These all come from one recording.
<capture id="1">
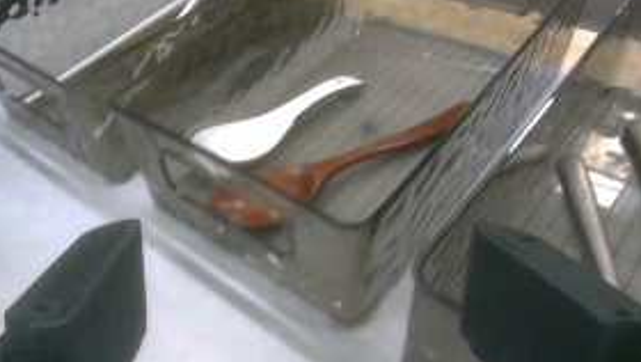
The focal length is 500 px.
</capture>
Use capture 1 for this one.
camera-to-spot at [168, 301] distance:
0.249 meters
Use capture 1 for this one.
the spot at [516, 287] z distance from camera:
0.086 meters
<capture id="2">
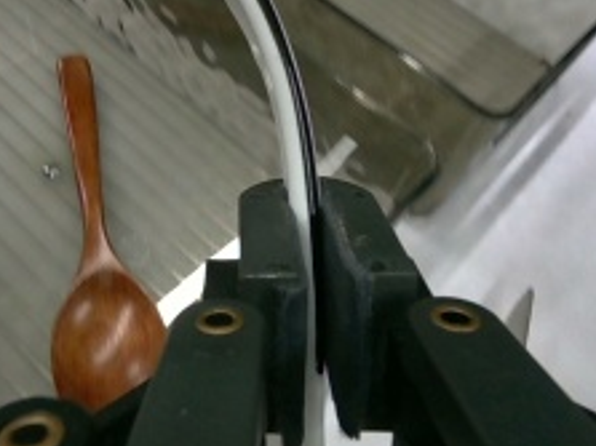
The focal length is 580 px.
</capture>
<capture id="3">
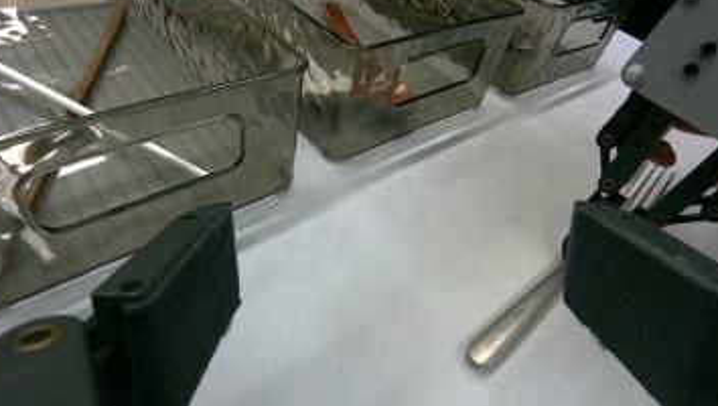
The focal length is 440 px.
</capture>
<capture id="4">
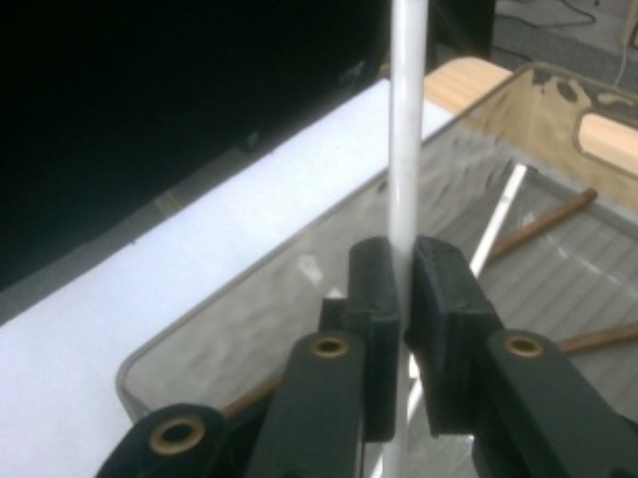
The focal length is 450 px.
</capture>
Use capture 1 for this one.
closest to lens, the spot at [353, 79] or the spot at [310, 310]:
the spot at [310, 310]
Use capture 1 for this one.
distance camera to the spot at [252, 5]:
0.331 meters
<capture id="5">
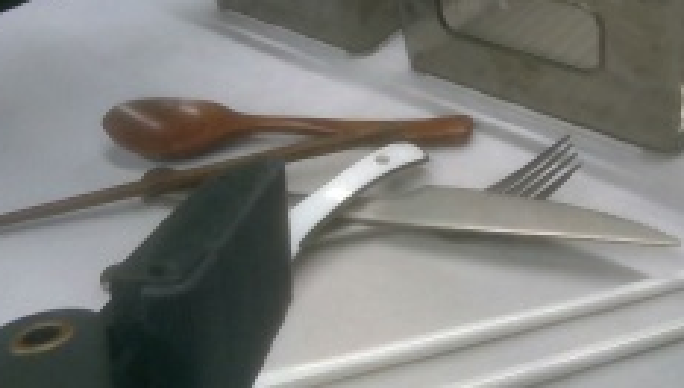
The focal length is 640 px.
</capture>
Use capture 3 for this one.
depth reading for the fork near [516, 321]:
0.211 meters
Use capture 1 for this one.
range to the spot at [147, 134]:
0.235 meters
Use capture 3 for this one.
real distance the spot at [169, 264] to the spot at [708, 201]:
0.220 meters
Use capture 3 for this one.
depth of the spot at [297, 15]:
0.233 meters
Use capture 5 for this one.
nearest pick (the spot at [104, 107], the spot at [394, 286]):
the spot at [394, 286]
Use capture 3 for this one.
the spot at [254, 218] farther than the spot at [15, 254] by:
0.067 meters
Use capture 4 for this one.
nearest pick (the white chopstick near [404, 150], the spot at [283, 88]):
the white chopstick near [404, 150]
